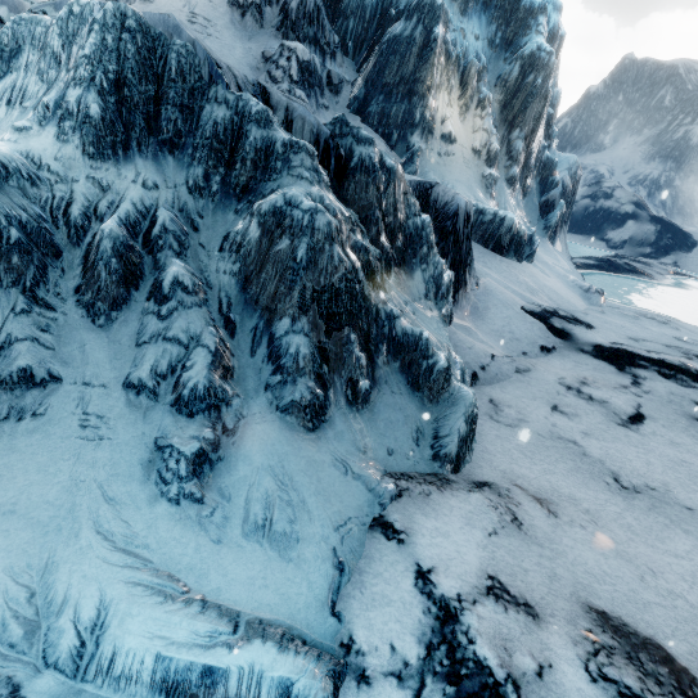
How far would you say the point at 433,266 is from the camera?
8.98 metres

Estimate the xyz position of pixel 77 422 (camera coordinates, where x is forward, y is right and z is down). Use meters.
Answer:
(3.82, -2.62, 0.70)

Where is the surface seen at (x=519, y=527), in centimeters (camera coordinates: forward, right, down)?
(512, 206, 217)

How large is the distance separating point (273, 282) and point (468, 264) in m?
7.92

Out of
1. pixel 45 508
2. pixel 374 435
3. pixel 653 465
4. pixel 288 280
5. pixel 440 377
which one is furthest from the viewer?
pixel 653 465

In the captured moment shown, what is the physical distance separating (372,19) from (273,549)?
21112 millimetres

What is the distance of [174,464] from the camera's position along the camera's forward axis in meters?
3.82

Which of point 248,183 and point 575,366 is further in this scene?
point 575,366

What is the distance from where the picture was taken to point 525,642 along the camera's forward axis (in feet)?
12.2

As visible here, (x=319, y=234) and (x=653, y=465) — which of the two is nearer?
(x=319, y=234)

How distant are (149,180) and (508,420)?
6960mm

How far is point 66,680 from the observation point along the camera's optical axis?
101 inches

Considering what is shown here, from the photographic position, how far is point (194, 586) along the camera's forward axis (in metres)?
3.33

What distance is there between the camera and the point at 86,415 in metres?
3.88

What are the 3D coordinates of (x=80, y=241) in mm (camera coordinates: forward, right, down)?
(4701, -3193, -1281)

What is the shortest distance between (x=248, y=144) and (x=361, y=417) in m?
4.25

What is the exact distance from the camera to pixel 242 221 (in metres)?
5.70

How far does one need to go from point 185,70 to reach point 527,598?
7.95 metres

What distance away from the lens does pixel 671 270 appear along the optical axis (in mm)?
34644

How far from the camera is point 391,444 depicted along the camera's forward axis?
223 inches

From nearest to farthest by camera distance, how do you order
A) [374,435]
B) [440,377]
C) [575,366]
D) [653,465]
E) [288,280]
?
[288,280] < [374,435] < [440,377] < [653,465] < [575,366]

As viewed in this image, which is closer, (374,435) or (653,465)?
(374,435)

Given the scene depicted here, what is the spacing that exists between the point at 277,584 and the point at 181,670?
1.05m
